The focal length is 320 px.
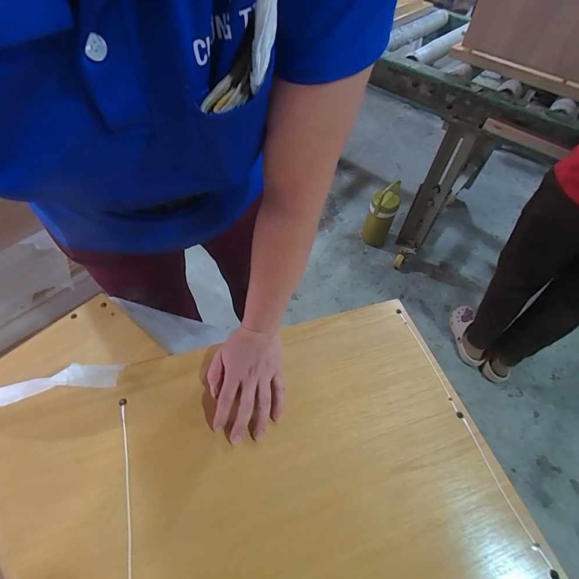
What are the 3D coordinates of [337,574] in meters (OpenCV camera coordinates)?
(0.050, 0.297, 0.343)

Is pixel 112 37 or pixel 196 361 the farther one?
pixel 196 361

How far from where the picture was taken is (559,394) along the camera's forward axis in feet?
3.77

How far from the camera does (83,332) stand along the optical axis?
51.1 centimetres

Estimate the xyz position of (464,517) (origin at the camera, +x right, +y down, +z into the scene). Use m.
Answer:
(0.204, 0.265, 0.378)

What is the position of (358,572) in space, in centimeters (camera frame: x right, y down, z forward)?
(7.3, 29.6, 34.4)

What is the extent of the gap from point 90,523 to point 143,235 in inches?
12.71

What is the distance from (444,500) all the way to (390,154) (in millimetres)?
1897

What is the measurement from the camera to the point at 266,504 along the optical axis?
381mm

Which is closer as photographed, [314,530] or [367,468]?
[314,530]

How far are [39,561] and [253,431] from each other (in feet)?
0.77

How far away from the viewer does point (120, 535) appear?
354 mm

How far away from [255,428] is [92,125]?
0.36 metres

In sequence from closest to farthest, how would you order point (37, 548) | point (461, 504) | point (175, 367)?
point (37, 548)
point (461, 504)
point (175, 367)

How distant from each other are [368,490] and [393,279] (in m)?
1.11

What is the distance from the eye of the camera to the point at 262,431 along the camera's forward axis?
412 mm

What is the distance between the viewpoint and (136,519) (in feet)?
1.19

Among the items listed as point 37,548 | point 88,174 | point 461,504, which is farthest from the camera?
point 461,504

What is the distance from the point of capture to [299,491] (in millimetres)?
388

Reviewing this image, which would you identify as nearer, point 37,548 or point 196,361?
point 37,548

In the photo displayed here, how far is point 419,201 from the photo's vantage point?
1215 millimetres

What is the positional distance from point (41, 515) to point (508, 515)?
1.720ft

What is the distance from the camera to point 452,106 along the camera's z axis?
918mm
